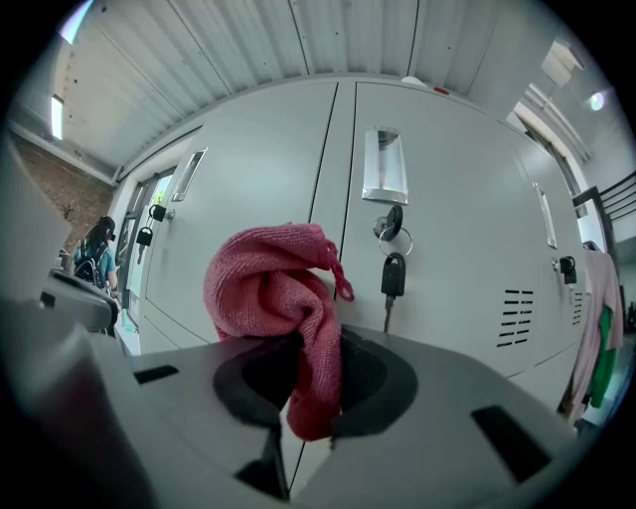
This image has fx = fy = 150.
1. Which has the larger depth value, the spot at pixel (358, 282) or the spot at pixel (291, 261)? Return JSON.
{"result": "spot at pixel (358, 282)"}
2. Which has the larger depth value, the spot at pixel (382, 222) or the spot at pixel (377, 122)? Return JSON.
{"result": "spot at pixel (377, 122)"}
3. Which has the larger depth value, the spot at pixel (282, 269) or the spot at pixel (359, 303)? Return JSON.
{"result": "spot at pixel (359, 303)"}
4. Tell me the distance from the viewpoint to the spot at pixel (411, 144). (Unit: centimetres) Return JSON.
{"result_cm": 13.0}
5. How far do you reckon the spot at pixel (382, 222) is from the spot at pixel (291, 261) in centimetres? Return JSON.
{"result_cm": 8.3}
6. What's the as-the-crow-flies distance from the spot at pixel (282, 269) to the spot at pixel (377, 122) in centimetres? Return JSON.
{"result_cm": 20.3}
